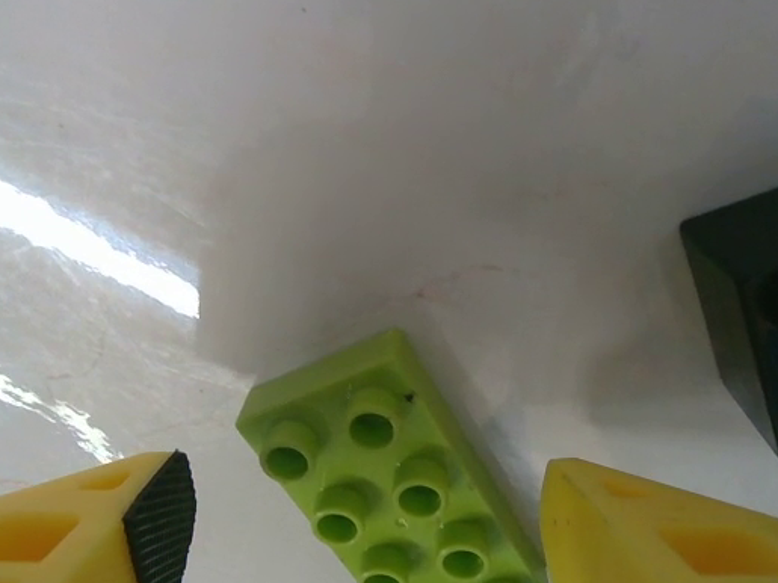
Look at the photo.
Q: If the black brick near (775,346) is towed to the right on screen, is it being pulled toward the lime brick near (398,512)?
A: No
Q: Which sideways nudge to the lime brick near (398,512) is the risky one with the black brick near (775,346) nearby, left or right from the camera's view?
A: Right
